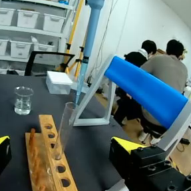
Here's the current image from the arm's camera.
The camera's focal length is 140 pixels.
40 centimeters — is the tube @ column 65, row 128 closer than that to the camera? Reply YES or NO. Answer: YES
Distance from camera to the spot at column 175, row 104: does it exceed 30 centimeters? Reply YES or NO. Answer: NO
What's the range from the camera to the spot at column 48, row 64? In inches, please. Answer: Around 47 inches
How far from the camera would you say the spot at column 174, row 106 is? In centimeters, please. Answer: Around 24 centimeters
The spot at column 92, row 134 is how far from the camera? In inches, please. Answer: Around 19 inches
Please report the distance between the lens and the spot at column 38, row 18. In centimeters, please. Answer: Around 184 centimeters
